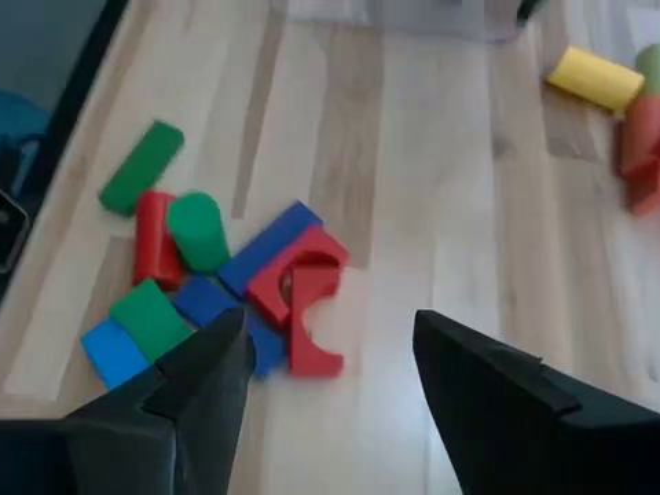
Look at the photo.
Prompt: Relative to the gripper's current aim, how far over and up or down is the yellow cylinder at pixel (593,77)?
Response: To face the yellow cylinder at pixel (593,77) head-on, the hand should translate 22.1cm right and 6.1cm up.

Prompt: The green cylinder at pixel (195,227) vs. the small blue block at pixel (296,219) — which is nearer the gripper?
Response: Given the green cylinder at pixel (195,227) and the small blue block at pixel (296,219), the closer one to the gripper is the green cylinder.

Prompt: Along the approach direction, how far must the gripper still advance to reach the yellow cylinder at pixel (593,77)?
Response: The approach depth from the fingertips to the yellow cylinder at pixel (593,77) is about 27.4cm.

Prompt: With 9cm more along my pointing direction, would I still be short of the red curved block at pixel (315,249)?
Response: yes

